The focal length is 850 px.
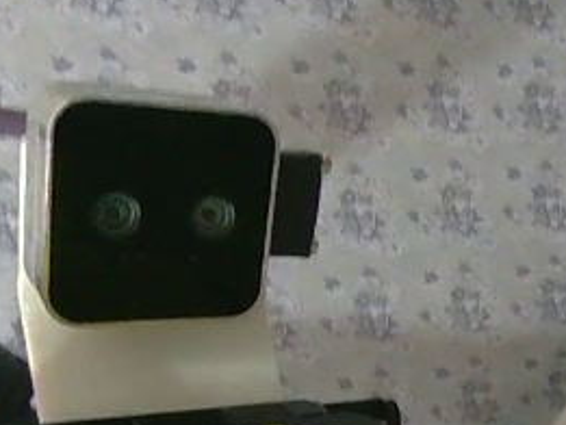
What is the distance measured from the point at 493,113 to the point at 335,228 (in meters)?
0.164

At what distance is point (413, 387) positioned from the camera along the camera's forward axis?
0.701 meters

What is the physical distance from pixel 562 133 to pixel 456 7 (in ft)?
0.456

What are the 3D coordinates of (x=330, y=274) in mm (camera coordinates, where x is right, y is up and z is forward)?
(39, -50, 684)

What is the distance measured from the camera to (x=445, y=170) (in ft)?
2.280

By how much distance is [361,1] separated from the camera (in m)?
0.675

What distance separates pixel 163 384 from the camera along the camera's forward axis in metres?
0.160

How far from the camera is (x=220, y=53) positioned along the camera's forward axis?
2.170 ft

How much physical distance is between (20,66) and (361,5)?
9.87 inches

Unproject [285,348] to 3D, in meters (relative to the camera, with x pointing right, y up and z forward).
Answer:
(0.002, -0.109, 0.681)

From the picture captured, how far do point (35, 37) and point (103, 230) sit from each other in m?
0.519

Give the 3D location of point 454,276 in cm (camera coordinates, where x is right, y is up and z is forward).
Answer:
(14.4, -5.3, 70.1)

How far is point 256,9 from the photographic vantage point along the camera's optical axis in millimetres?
664

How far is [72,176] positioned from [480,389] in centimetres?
61.3

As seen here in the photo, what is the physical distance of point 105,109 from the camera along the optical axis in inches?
6.19

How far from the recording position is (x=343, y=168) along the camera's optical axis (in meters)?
0.682

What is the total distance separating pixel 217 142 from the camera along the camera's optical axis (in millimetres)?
164

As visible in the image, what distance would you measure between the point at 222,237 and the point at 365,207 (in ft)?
1.727
